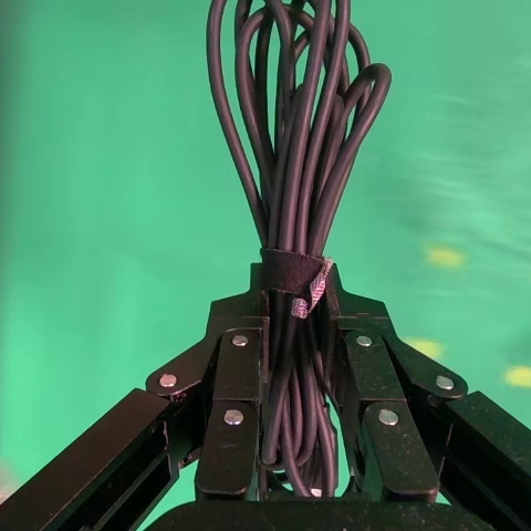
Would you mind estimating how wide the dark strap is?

16 millimeters

